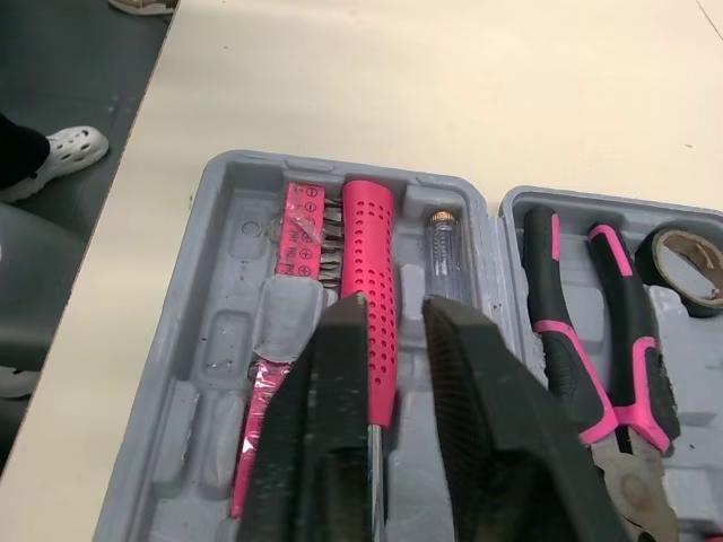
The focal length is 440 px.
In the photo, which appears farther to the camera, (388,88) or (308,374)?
(388,88)

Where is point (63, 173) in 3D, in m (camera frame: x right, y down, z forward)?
(-0.751, -0.253, 1.096)

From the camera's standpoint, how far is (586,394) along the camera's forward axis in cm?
15.2

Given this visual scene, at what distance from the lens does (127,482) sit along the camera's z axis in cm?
12.4

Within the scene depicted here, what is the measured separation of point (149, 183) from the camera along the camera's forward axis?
0.665ft

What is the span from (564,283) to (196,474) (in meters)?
0.157

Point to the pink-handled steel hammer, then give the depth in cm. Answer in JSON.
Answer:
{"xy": [371, 259], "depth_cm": 17.1}

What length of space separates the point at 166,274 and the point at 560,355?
0.156 meters

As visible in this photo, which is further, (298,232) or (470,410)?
(298,232)

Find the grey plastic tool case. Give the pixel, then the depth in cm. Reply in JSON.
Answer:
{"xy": [198, 338], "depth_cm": 16.0}

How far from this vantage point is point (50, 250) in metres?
0.278

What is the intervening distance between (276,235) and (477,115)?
0.462 feet

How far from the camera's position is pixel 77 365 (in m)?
0.157

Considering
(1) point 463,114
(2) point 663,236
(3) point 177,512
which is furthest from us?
(1) point 463,114

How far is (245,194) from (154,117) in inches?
3.00

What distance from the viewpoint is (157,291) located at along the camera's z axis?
175 mm

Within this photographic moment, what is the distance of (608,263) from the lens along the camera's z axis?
18.8cm

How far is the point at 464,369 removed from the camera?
2.73 inches

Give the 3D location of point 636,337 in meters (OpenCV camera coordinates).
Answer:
(0.105, 0.024, 0.169)
